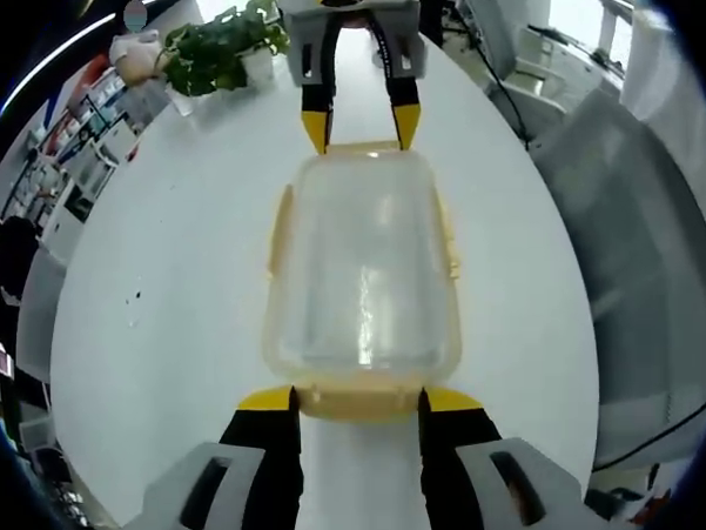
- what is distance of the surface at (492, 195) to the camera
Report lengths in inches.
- 10.1 in
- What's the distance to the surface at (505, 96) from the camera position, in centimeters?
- 59.1 cm
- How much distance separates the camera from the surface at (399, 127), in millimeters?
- 170 mm
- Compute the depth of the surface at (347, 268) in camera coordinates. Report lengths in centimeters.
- 20.8 cm
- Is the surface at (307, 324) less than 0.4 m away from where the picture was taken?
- Yes
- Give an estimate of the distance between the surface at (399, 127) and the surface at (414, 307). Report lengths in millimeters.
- 141 mm
